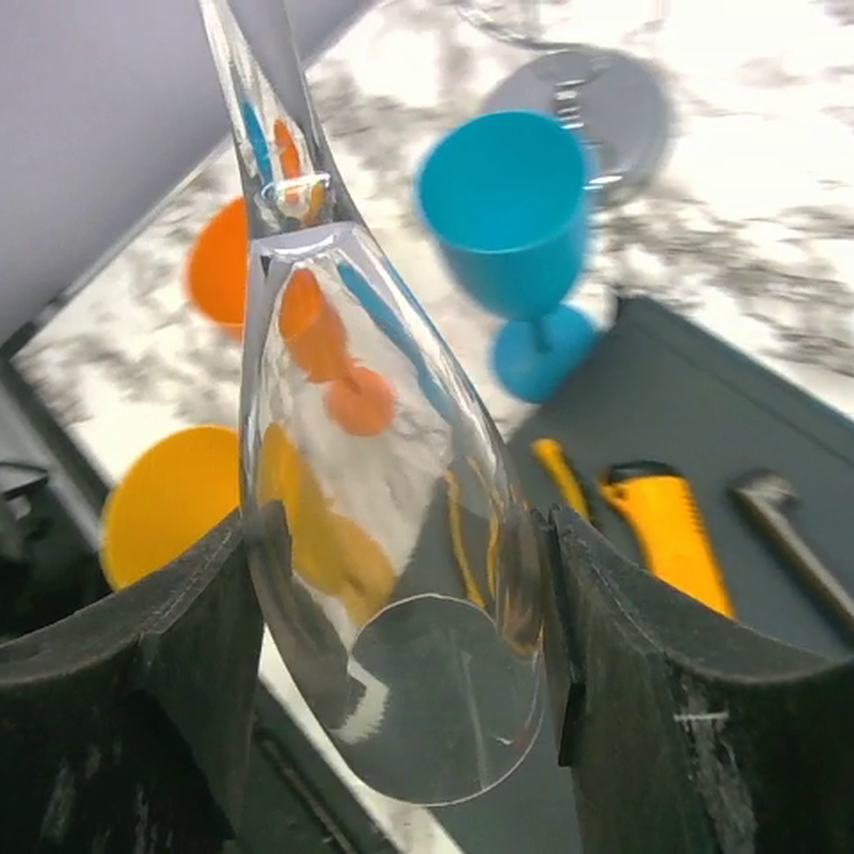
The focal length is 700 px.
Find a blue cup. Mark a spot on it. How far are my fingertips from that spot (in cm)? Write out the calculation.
Where the fingertips would meet: pixel (417, 523), depth ≈ 14.9 cm
Blue cup: pixel (500, 185), depth ≈ 36.6 cm
Ahead = object depth − fingertip depth = 36.6 − 14.9 = 21.7 cm
Right of the fingertips ≈ 3.5 cm
Down from the fingertips ≈ -14.9 cm
Straight-line distance = √(ahead² + right² + down²) = √(21.7² + 3.5² + (-14.9)²) = 26.6 cm
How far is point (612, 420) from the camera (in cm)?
38.9
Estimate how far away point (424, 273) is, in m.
0.52
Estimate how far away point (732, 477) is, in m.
0.36
